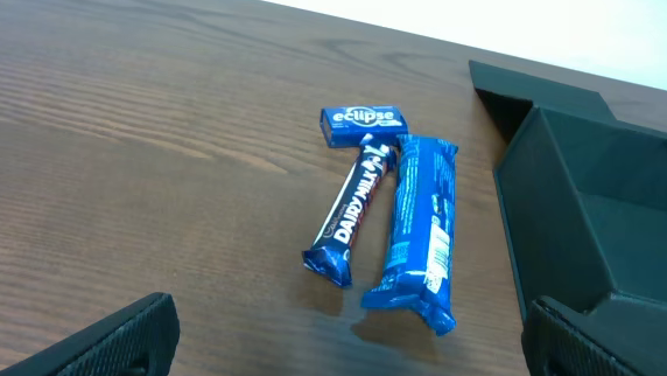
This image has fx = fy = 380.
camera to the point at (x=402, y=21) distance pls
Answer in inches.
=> 22.4 inches.
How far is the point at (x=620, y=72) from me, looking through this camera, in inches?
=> 23.2 inches.
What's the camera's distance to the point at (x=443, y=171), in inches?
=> 11.6 inches.
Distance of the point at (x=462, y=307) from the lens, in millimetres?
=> 259 millimetres.
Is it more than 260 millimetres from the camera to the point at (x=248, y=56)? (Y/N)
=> Y.
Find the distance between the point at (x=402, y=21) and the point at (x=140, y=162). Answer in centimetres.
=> 43.8 centimetres.
